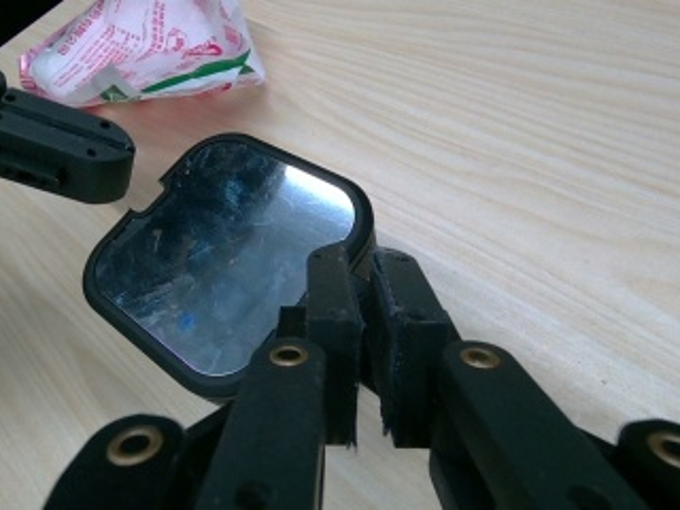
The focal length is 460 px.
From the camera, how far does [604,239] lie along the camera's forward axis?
20.9 cm

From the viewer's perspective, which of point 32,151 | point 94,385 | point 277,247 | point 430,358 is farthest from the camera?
point 94,385

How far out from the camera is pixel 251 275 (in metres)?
0.106

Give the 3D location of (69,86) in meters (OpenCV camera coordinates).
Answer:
(-0.185, -0.116, 0.305)

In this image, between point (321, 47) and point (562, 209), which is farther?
point (321, 47)

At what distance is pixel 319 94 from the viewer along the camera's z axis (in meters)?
0.287

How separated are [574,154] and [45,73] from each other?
0.342 meters

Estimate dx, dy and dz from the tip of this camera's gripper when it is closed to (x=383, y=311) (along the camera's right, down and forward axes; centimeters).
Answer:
(0.4, 0.4, -2.8)

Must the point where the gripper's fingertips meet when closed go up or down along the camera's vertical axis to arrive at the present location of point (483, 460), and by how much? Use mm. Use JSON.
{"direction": "down", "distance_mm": 19}

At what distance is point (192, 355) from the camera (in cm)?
9.5

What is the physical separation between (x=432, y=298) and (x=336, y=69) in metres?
0.249

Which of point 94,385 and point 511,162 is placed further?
point 511,162

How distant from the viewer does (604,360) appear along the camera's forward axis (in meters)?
0.184

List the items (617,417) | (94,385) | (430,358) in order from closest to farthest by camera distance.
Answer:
(430,358) < (617,417) < (94,385)

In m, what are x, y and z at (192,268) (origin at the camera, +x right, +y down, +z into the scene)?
(-0.036, 0.003, 0.112)

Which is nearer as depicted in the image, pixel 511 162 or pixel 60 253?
pixel 511 162

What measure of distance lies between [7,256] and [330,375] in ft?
0.916

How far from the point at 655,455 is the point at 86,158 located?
0.151m

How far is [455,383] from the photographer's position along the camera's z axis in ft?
0.220

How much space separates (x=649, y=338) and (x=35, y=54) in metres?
0.418

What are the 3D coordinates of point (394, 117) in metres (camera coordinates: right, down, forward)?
(0.031, -0.079, 0.266)

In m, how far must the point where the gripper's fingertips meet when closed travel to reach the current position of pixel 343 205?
0.019

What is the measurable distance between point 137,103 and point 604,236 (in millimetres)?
299

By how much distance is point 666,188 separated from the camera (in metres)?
0.216

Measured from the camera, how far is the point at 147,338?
10.0 cm

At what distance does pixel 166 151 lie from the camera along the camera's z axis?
0.936ft

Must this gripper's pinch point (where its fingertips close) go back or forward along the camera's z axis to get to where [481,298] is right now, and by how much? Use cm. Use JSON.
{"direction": "forward", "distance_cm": 9.1}
